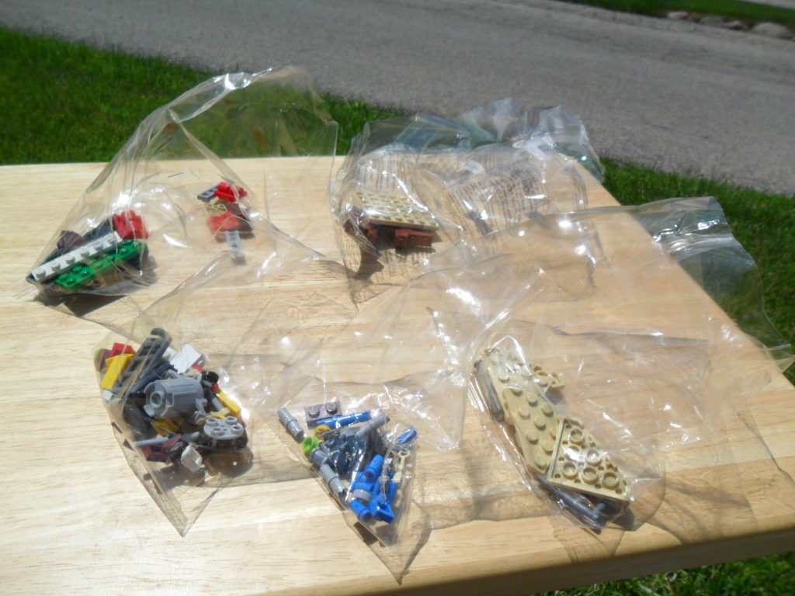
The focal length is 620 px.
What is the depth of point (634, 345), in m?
0.240
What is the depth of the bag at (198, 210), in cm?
34.8
